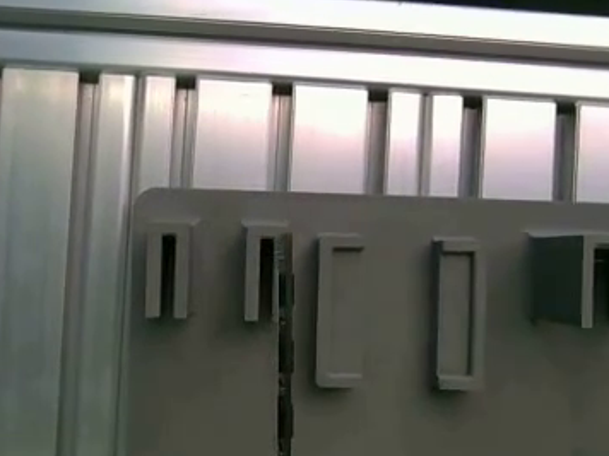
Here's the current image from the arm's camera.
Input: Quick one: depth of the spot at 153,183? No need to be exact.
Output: Maybe 11 inches.
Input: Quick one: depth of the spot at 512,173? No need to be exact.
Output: Maybe 11 inches.
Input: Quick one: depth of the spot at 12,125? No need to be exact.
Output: Maybe 10 inches.
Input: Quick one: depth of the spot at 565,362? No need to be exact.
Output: Maybe 11 inches.
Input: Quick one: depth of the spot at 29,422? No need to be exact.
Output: Maybe 10 inches.
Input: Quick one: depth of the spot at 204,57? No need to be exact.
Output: Maybe 11 inches.
